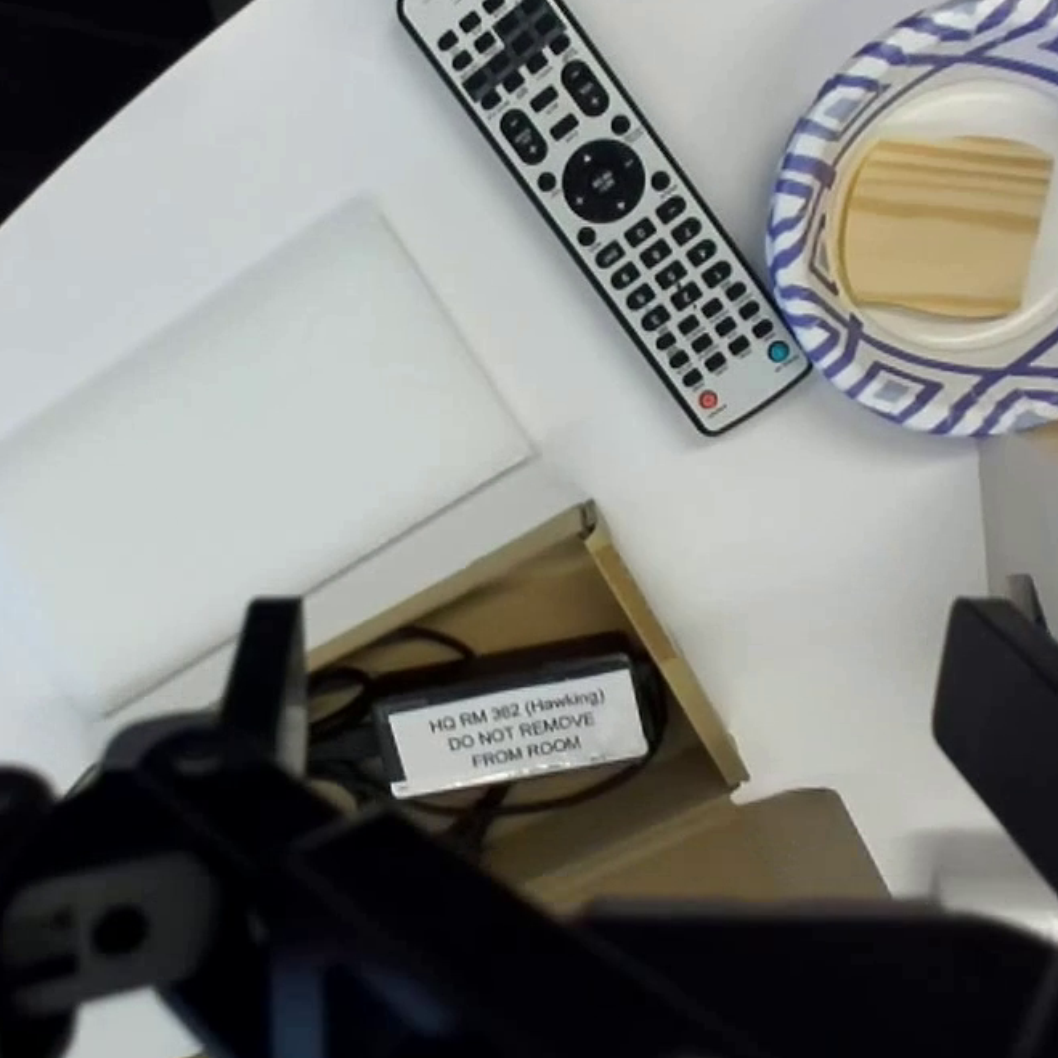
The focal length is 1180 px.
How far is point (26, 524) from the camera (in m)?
0.515
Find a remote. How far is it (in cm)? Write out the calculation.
Location: (492, 24)
Edge pixels: (546, 219), (657, 138)
Apparent span = sqrt((657 - 546)^2 + (219 - 138)^2) = 137 px
True span: about 5.0 cm
Distance = focal length * true span / apparent span = 1180 * 5.0 / 137 = 43.1 cm
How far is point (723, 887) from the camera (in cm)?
45.4
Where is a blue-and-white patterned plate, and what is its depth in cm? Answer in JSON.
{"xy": [1020, 65], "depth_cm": 41.4}
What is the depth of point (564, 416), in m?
0.477
